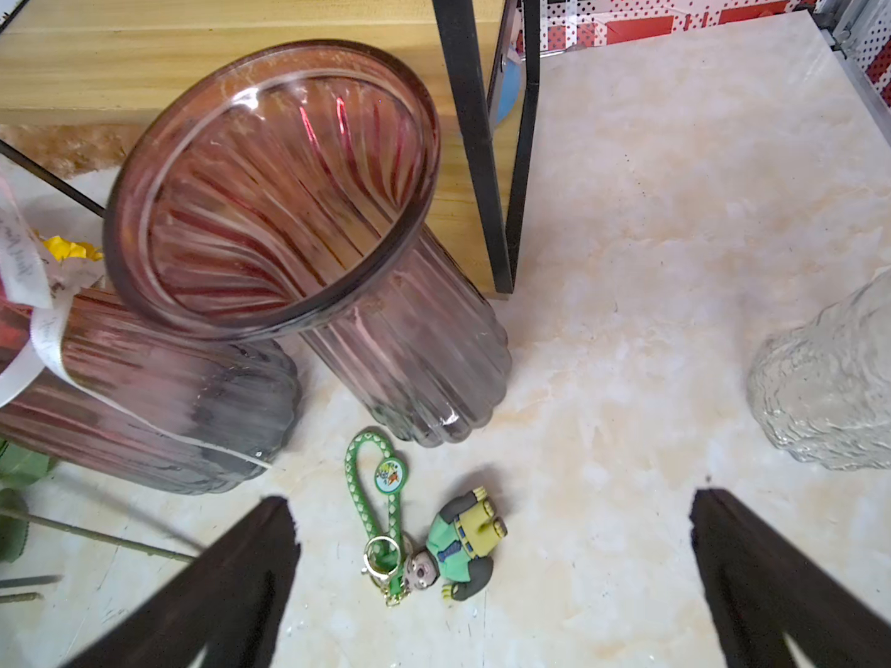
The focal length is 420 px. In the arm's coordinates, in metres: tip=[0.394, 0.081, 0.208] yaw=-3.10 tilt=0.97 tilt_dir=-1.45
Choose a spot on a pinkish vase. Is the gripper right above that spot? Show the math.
Pinkish vase: pixel (266, 233)
Spot straight below the gripper: (531, 533)
Error right in the image ≈ -0.085 m
Error up in the image ≈ 0.089 m
Image right, in the arm's axes = (cos(yaw), sin(yaw)) = (cos(-3.10), sin(-3.10)) = (-0.999, -0.042)
Image up, in the arm's axes = (-sin(yaw), cos(yaw)) = (0.042, -0.999)
Move = error right × image right + error up × image up = -0.085 × (-0.999, -0.042) + 0.089 × (0.042, -0.999) = (0.089, -0.085) m
Goal = tip + move = (0.394, 0.081) + (0.089, -0.085) = (0.483, -0.004) m
Distance to move = √(0.089² + (-0.085)²) = 0.123 m
Lined up (within 0.02 m)? 0.123 ≥ 0.02, so no
